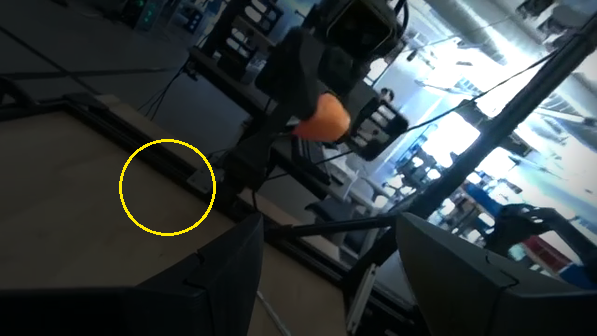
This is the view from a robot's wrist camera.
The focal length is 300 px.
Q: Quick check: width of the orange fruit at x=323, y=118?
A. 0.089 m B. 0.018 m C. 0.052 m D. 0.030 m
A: D. 0.030 m
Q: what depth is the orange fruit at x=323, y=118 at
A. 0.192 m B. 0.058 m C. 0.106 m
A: A. 0.192 m
